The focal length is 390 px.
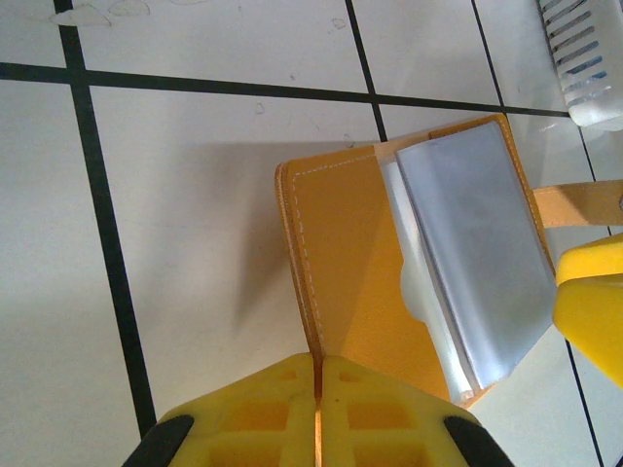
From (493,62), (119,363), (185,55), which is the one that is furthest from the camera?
(493,62)

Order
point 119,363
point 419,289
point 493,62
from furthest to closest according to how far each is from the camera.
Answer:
point 493,62, point 419,289, point 119,363

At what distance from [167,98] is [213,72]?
0.057 ft

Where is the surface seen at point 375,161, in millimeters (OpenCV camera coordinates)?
(22, -25, 131)

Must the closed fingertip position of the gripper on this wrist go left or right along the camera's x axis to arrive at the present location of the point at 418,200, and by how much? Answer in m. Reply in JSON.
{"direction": "right", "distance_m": 0.039}

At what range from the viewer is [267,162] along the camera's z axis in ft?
0.380

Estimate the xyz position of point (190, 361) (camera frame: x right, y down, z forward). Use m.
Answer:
(-0.029, 0.030, 0.093)

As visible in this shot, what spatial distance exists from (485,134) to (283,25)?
0.353ft

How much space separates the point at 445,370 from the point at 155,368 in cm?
9.6

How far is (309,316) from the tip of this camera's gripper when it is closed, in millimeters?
16

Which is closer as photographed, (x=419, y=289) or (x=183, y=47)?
(x=183, y=47)

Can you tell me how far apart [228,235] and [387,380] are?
2.17 inches

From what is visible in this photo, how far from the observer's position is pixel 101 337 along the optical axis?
84mm

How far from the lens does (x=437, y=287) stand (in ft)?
0.468

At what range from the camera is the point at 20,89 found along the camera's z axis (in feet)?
0.274

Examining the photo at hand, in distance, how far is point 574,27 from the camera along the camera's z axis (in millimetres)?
241

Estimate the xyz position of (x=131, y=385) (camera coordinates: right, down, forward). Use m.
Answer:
(-0.040, 0.033, 0.085)

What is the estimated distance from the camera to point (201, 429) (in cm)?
6.0

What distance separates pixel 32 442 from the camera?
7.4 centimetres

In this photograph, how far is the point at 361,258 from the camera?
4.58 inches

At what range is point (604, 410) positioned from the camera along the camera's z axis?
20.8cm

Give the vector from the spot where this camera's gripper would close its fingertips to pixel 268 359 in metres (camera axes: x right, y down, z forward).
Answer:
(-0.013, -0.001, 0.011)

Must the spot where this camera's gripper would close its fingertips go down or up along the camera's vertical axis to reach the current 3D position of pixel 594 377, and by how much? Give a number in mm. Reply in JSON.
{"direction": "down", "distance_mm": 43}

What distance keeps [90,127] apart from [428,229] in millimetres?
111

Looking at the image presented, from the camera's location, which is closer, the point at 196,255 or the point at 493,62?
the point at 196,255
